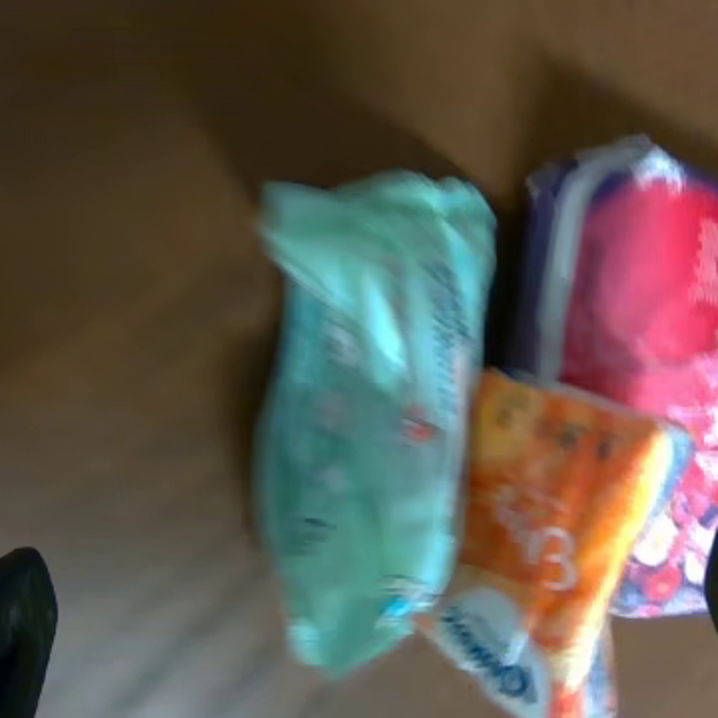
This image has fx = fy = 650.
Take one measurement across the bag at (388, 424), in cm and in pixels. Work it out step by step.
Real size ~ 4.9 cm
Endpoints: (260, 421), (464, 427)
Apparent size = sqrt((464 - 260)**2 + (427 - 421)**2) = 204 px
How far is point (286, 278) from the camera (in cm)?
16.9
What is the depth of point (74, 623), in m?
0.150
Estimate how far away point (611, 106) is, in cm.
22.3
